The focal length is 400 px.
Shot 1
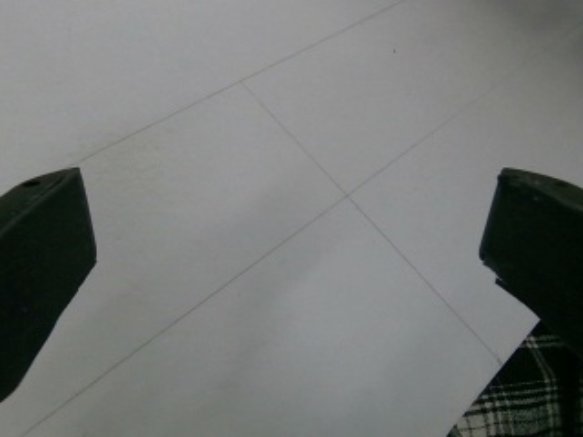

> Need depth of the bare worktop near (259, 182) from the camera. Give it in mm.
204 millimeters.
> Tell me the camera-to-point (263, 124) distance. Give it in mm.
221 millimeters.
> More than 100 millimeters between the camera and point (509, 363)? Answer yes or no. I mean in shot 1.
Yes.
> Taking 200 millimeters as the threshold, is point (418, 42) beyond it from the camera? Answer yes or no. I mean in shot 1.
Yes.
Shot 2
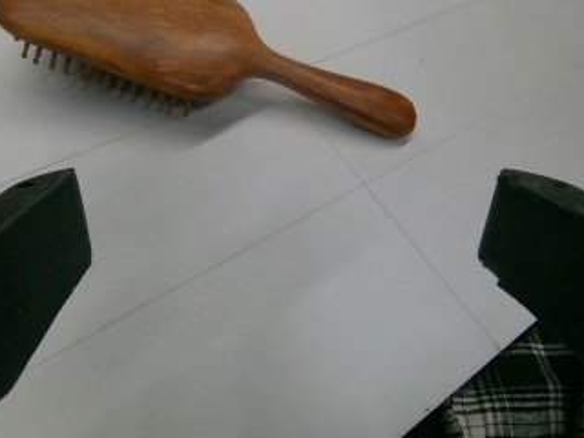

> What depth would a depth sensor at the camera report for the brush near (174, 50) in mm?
200 millimeters.
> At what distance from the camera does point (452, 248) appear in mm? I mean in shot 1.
213 millimeters.
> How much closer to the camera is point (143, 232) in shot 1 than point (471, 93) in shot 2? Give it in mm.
103 millimeters.
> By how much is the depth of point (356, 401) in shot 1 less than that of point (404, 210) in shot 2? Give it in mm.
60 millimeters.
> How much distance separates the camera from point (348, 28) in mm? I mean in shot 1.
270 millimeters.
